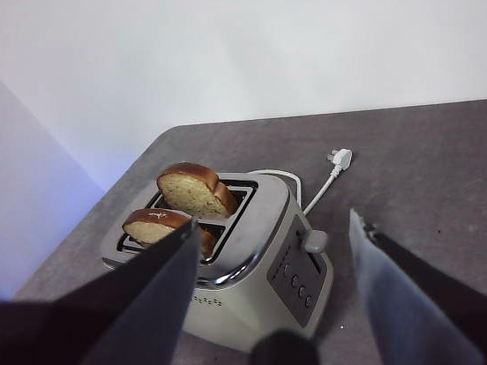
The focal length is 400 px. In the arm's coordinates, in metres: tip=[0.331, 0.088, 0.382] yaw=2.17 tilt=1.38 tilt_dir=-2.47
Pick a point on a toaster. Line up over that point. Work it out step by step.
Toaster: at (264, 281)
Going straight down, the gripper lands: below the picture
Gap right in the picture ≈ -0.091 m
Gap up in the picture ≈ 0.168 m
Picture right, in the arm's axes = (cos(yaw), sin(yaw)) = (cos(2.17), sin(2.17)) = (-0.564, 0.826)
Picture up, in the arm's axes = (-sin(yaw), cos(yaw)) = (-0.826, -0.564)
Move = gap right · picture right + gap up · picture up = -0.091 · (-0.564, 0.826) + 0.168 · (-0.826, -0.564) = (-0.087, -0.170) m
Goal = tip + move = (0.331, 0.088) + (-0.087, -0.170) = (0.244, -0.082) m
Length of the move = √((-0.087)² + (-0.170)²) = 0.191 m
Lined up before moving (within 0.02 m)? 0.191 ≥ 0.02, so no
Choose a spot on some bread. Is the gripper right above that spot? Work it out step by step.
Bread: at (191, 188)
Going straight down, the gripper lands: below the picture
Gap right in the picture ≈ -0.168 m
Gap up in the picture ≈ 0.286 m
Picture right, in the arm's axes = (cos(yaw), sin(yaw)) = (cos(2.17), sin(2.17)) = (-0.564, 0.826)
Picture up, in the arm's axes = (-sin(yaw), cos(yaw)) = (-0.826, -0.564)
Move = gap right · picture right + gap up · picture up = -0.168 · (-0.564, 0.826) + 0.286 · (-0.826, -0.564) = (-0.141, -0.300) m
Goal = tip + move = (0.331, 0.088) + (-0.141, -0.300) = (0.190, -0.212) m
Length of the move = √((-0.141)² + (-0.300)²) = 0.331 m
Lined up (within 0.02 m)? 0.331 ≥ 0.02, so no
